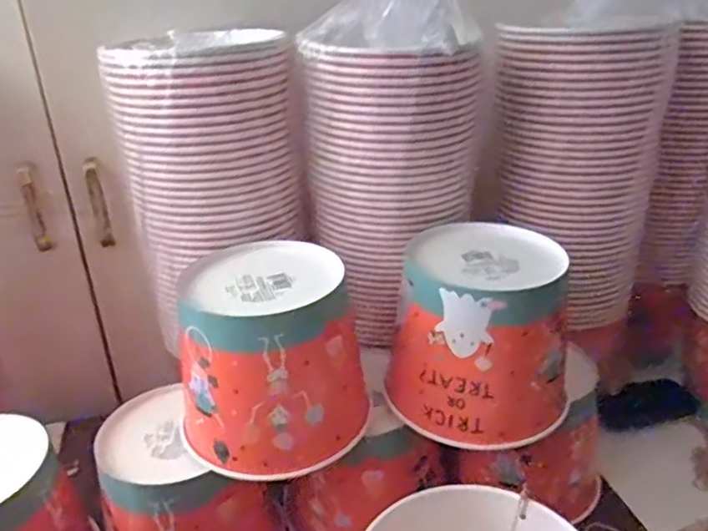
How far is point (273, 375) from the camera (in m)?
0.452
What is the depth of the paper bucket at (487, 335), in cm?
53.8
